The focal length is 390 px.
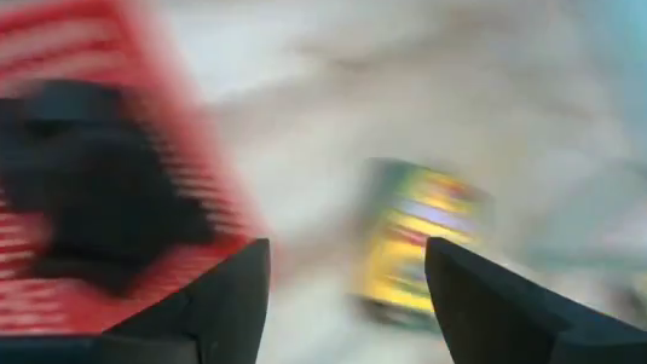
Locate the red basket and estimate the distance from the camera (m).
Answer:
(3, 250), 0.182 m

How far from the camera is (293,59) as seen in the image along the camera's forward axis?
0.284 m

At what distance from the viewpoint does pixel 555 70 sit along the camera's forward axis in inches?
15.94

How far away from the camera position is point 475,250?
320 millimetres

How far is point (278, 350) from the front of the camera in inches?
9.53

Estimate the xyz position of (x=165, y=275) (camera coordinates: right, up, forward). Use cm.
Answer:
(-8.5, -5.0, 20.7)

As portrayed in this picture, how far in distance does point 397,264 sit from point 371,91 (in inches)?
5.29

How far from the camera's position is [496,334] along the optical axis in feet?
0.239

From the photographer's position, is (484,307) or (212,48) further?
(212,48)

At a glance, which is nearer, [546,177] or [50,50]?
[50,50]

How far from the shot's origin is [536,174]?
0.366m

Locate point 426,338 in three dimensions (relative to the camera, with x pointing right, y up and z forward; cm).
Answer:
(7.5, -11.4, 28.6)

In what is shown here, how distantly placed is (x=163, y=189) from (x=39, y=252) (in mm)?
66

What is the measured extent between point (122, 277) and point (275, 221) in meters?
0.095

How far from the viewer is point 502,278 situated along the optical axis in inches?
3.11

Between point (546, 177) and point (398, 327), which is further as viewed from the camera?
point (546, 177)

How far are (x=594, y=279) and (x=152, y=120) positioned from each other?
406mm

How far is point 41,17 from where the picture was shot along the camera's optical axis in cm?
17.2
